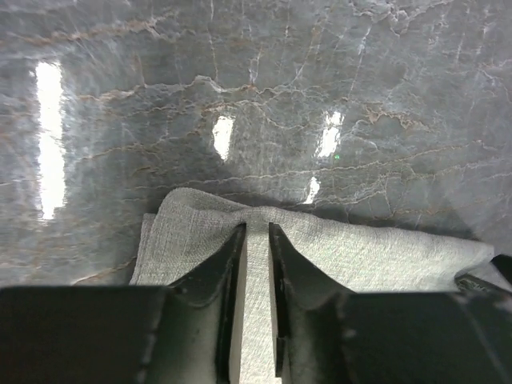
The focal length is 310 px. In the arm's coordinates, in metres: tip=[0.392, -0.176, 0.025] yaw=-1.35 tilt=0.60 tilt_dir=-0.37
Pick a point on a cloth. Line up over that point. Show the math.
Cloth: pixel (369, 259)
Going straight down, the gripper lands at: (249, 223)
Error right in the image ≈ 0.081 m
Error up in the image ≈ -0.043 m
Image right, in the arm's axes = (cos(yaw), sin(yaw)) = (cos(-1.35), sin(-1.35)) = (0.219, -0.976)
Image up, in the arm's axes = (-sin(yaw), cos(yaw)) = (0.976, 0.219)
Move = error right * image right + error up * image up = 0.081 * (0.219, -0.976) + (-0.043) * (0.976, 0.219) = (-0.024, -0.088) m
Goal = tip + move = (0.392, -0.176) + (-0.024, -0.088) = (0.368, -0.264) m
Distance to move = sqrt((-0.024)^2 + (-0.088)^2) = 0.091 m
Lined up before the move (within 0.02 m)? 0.091 >= 0.02, so no
